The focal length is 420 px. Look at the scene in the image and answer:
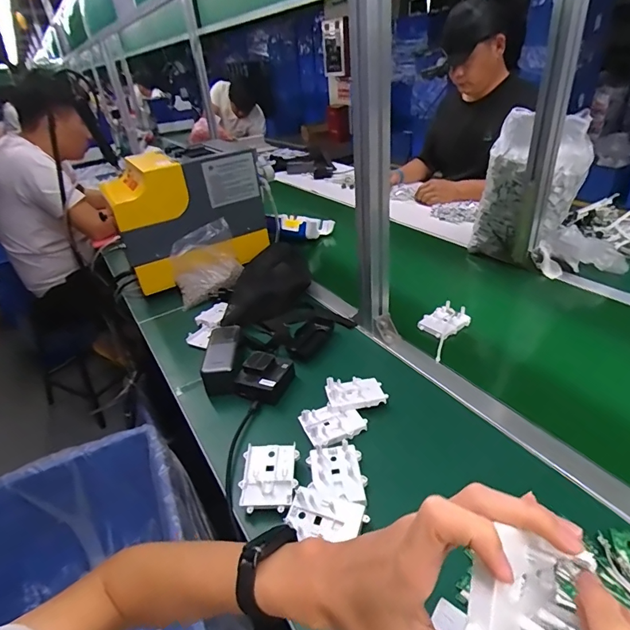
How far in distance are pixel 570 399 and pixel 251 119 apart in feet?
7.691

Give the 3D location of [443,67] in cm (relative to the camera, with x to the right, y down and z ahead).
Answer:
(37.8, -72.5, 121.9)

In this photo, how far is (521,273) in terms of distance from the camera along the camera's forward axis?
38.73 inches

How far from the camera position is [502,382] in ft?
3.510

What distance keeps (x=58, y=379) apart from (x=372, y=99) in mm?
1871

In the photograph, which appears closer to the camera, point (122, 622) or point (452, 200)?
point (122, 622)

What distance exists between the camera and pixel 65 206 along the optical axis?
3.845ft

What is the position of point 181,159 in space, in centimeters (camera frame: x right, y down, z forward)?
(-28.8, -33.6, 89.5)

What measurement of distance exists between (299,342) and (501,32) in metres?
1.059

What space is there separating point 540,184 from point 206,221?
706 millimetres

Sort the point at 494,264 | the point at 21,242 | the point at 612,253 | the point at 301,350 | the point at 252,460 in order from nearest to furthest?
the point at 252,460, the point at 301,350, the point at 612,253, the point at 494,264, the point at 21,242

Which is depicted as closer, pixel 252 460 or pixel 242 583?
pixel 242 583

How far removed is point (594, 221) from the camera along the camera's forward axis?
0.950 meters

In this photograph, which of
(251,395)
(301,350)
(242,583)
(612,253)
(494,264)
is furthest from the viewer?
(494,264)

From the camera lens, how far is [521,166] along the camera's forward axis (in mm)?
873

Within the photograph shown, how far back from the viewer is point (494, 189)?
92.6 cm

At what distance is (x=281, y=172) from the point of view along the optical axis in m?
1.918

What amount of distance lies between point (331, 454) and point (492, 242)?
69.1 cm

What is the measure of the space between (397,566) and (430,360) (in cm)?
49.2

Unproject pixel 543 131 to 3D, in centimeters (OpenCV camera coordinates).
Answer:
(43.8, -35.2, 79.5)

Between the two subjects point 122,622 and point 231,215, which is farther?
point 231,215

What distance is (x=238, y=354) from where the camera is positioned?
2.234ft

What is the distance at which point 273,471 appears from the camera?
0.511 metres
